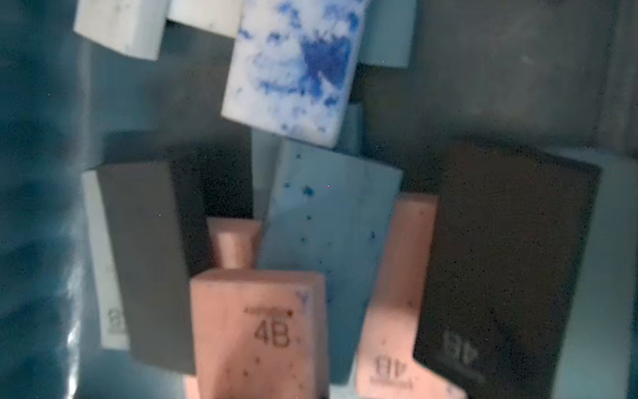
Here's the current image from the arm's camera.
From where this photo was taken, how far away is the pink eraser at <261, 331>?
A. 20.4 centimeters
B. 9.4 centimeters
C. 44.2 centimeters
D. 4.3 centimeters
B
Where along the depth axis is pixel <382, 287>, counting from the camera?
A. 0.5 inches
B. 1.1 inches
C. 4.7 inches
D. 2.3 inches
C
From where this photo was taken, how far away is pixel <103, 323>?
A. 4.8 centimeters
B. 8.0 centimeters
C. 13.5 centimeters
C
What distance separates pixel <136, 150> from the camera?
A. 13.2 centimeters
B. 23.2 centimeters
A
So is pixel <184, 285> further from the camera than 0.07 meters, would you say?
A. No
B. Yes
B
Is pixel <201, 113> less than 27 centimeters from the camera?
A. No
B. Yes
B
